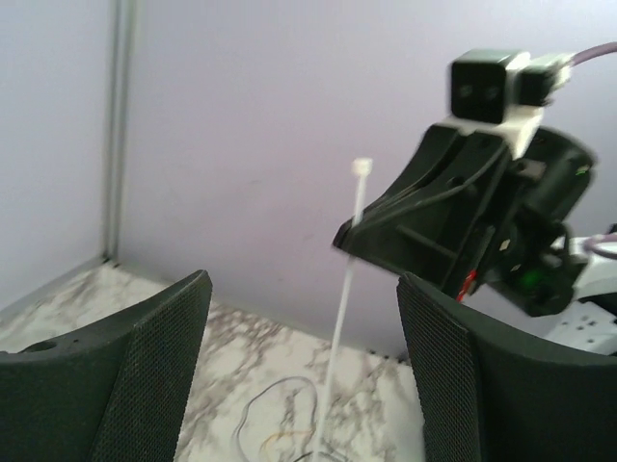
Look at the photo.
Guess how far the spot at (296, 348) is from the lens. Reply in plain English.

Looks like 73.2 centimeters.

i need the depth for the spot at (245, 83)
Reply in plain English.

The depth is 71.5 centimeters.

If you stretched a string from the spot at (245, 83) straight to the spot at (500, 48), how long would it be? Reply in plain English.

Roughly 44.8 centimeters in a straight line.

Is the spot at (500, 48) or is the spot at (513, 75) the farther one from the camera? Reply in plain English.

The spot at (500, 48) sits farther back.

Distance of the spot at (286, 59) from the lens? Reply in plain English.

That's 68.6 centimeters.

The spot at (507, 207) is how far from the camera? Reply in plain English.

It's roughly 23.1 centimeters from the lens.

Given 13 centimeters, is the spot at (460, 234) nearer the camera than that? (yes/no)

no

